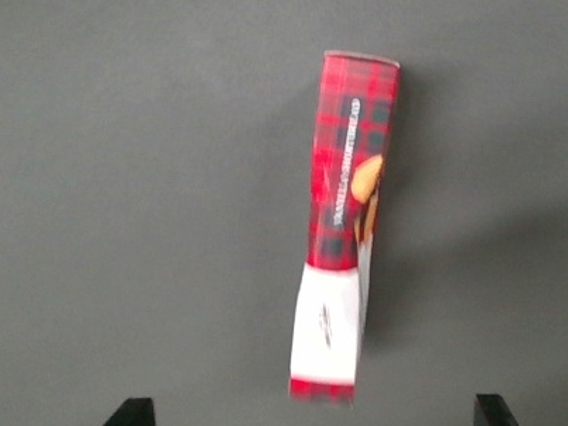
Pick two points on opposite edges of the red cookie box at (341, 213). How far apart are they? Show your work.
Actual size ≈ 20.1 cm
Edges: (318, 397), (362, 57)
Apparent size = √((362 − 318)² + (397 − 57)²) = 343 px
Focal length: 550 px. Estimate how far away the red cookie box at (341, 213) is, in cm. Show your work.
Distance = focal length × actual size / apparent size = 550 × 20.1 / 343 = 32.2 cm
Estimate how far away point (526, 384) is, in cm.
43.7
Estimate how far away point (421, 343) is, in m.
0.433
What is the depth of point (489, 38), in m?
0.373
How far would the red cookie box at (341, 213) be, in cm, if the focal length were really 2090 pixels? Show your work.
Distance = focal length × actual size / apparent size = 2090 × 20.1 / 343 = 122.5 cm
